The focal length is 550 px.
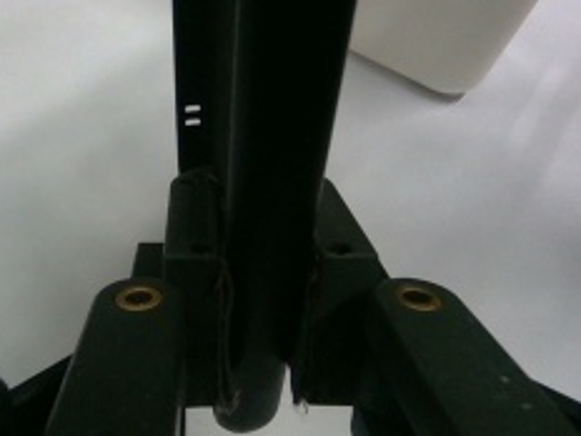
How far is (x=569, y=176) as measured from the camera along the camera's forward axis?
29.0 cm

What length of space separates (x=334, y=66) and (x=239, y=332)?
0.040 meters

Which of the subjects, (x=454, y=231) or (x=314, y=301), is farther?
(x=454, y=231)

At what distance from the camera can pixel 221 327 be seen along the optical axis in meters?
0.077

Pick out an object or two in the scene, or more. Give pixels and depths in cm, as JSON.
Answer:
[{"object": "case", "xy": [266, 83], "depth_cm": 5.9}]

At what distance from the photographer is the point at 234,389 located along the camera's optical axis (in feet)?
0.270

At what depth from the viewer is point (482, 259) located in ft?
0.797

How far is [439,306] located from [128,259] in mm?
150

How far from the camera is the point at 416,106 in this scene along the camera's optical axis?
29.8 cm

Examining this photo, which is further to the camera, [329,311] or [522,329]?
[522,329]

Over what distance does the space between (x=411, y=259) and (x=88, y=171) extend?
139 millimetres

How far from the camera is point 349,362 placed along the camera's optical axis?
3.11 inches

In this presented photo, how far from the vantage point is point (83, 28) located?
0.278 m

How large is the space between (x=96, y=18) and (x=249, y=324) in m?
0.265

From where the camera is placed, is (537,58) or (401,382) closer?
(401,382)

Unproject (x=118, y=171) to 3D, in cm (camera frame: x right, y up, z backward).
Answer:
(-7.3, 2.0, -22.4)

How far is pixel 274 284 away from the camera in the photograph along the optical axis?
0.249ft

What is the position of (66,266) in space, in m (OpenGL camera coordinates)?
(-0.083, -0.018, -0.192)
